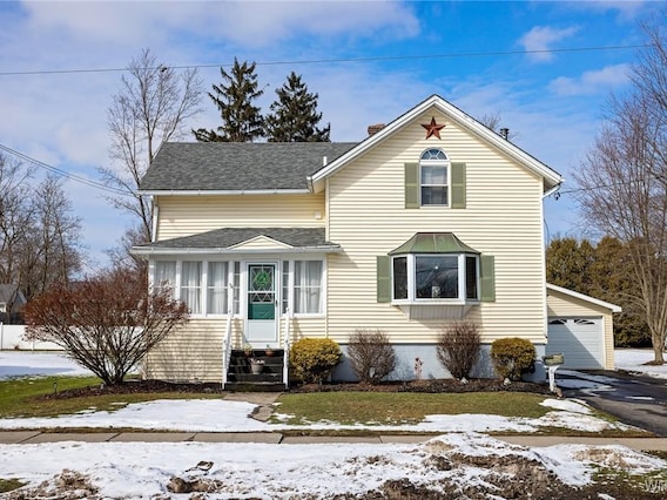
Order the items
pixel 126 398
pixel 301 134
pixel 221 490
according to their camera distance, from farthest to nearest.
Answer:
pixel 301 134 > pixel 126 398 > pixel 221 490

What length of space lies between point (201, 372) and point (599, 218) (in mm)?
20652

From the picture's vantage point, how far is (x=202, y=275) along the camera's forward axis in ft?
55.1

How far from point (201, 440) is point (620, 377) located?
1661 centimetres

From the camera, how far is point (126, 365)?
14.5 meters

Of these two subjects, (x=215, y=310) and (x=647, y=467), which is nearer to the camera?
(x=647, y=467)

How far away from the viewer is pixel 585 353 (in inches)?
927

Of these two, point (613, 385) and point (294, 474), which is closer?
point (294, 474)

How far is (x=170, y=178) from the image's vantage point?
18594mm

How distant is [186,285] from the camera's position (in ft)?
55.2

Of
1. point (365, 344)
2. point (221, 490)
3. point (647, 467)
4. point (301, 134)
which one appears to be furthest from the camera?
point (301, 134)

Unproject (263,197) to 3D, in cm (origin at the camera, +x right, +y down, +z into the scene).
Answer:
(-207, -155, 1838)

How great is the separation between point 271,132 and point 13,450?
39.4m

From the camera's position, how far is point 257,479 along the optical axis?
21.8 ft

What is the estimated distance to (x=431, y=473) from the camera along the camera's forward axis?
673 cm

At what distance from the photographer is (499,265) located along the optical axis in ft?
55.0

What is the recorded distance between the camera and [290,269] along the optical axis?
55.2 ft

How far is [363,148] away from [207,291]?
5.74 meters

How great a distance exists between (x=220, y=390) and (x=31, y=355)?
2018cm

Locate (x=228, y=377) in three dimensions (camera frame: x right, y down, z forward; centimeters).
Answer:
(-260, 315, 1538)

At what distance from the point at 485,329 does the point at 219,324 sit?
7.14 metres

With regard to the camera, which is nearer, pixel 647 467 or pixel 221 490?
pixel 221 490

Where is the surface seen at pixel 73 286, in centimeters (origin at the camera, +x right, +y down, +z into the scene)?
(-593, 84, 1422)
